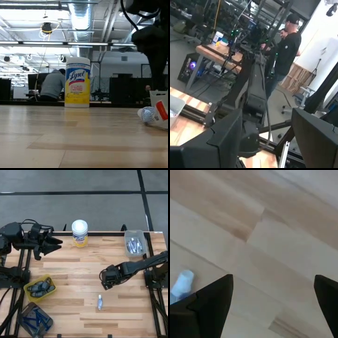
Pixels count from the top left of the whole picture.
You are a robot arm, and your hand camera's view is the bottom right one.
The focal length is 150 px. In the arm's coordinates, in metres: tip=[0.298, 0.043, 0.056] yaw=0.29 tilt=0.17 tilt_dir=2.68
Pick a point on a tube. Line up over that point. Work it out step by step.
Tube: pixel (183, 284)
Going straight down, the gripper lands at: (276, 256)
Offset right in the image ≈ -0.109 m
Offset up in the image ≈ -0.033 m
Image right, in the arm's axes = (cos(yaw), sin(yaw)) = (cos(0.29), sin(0.29)) = (0.958, 0.286)
Image up, in the arm's axes = (-sin(yaw), cos(yaw)) = (-0.286, 0.958)
Move = offset right × image right + offset up × image up = -0.109 × (0.958, 0.286) + (-0.033) × (-0.286, 0.958) = (-0.095, -0.063) m
New position = tip + move = (0.298, 0.043) + (-0.095, -0.063) = (0.203, -0.020) m
Length of the move = √((-0.095)² + (-0.063)²) = 0.114 m
Lined up already (within 0.02 m)? 0.114 ≥ 0.02, so no
